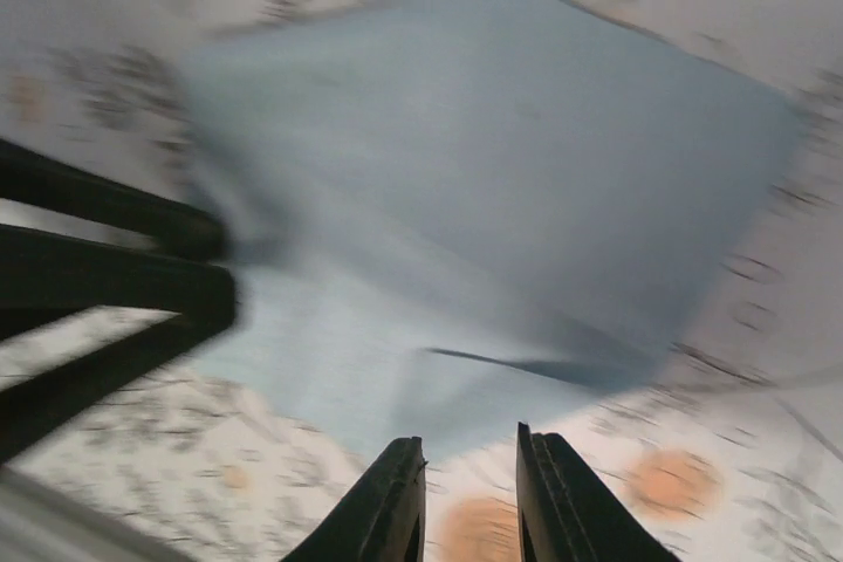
* **fingertips → the light blue cloth @ (487,170):** 6.7cm
